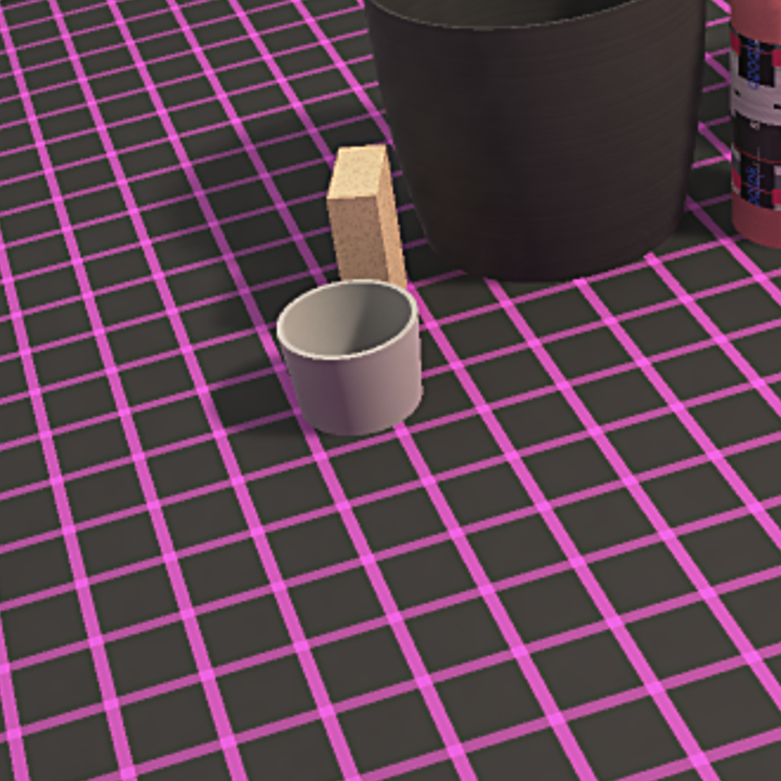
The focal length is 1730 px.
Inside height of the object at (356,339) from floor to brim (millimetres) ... 27
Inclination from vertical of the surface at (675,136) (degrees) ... 7
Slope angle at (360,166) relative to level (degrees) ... 0
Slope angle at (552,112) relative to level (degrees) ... 87
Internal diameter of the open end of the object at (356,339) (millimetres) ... 42
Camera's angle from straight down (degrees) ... 55
